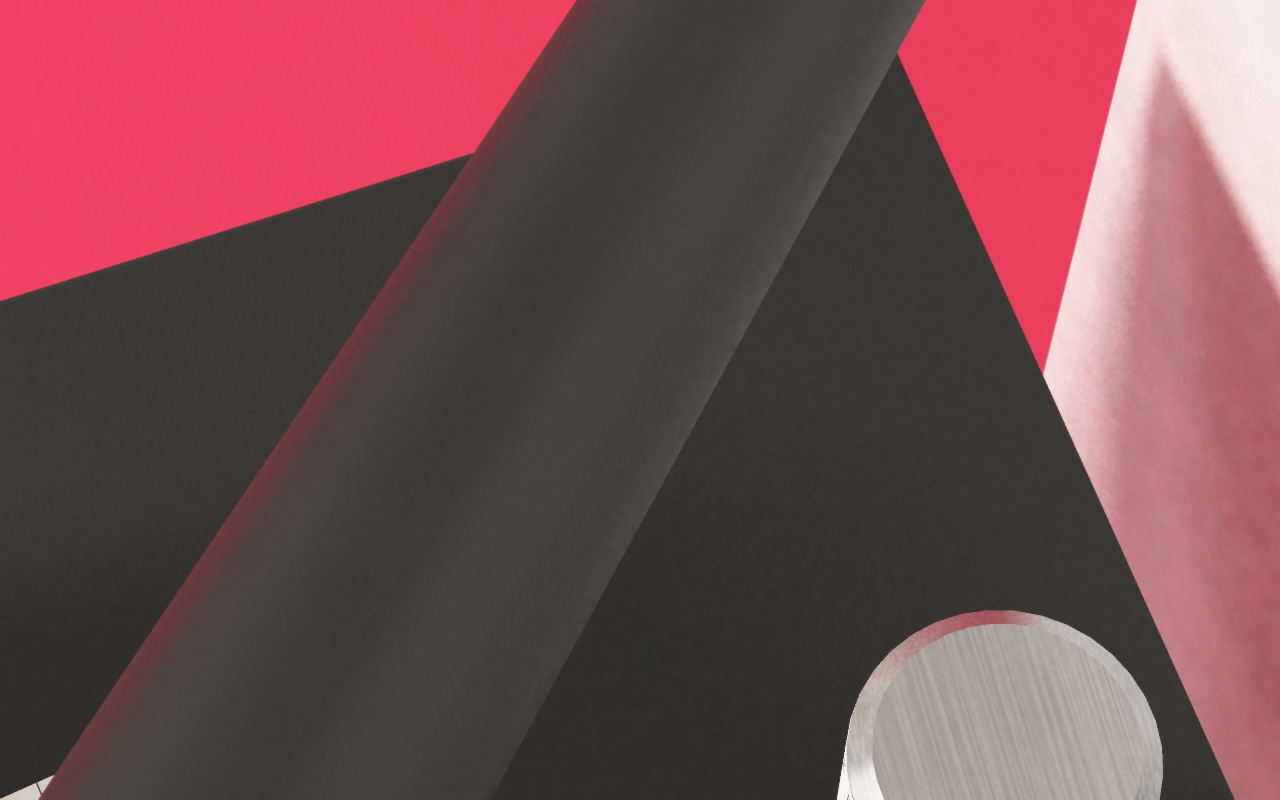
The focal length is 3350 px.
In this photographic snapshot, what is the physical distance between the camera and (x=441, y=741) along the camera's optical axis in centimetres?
38.2

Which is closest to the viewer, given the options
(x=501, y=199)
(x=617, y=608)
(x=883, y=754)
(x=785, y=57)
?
(x=501, y=199)

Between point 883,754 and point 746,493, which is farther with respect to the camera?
point 746,493

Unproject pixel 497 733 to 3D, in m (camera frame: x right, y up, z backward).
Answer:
(-0.017, -0.039, -0.393)

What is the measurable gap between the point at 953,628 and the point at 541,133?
15.5 cm

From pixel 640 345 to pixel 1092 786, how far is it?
16.4 cm

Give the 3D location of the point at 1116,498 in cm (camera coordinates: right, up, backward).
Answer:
(14.1, -2.9, -99.2)

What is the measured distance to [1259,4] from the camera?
2.458 feet

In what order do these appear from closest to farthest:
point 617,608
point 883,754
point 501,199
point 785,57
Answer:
point 501,199
point 785,57
point 883,754
point 617,608

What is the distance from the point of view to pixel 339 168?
57.45 inches

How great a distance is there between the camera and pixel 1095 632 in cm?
70.9

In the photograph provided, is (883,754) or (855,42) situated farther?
(883,754)

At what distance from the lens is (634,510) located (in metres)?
0.425

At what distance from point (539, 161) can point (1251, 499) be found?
462mm

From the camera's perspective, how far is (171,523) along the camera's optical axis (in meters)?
0.720

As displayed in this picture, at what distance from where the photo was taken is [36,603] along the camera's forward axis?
28.04 inches

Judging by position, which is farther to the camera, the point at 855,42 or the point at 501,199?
the point at 855,42

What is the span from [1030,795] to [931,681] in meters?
0.025

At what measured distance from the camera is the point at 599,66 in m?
0.458

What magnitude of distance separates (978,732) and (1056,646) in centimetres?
2.1

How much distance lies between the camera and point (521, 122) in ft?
1.485

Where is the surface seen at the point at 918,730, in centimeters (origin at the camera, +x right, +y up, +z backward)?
(4.6, -5.5, -55.9)

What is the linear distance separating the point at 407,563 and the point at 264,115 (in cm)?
109.9
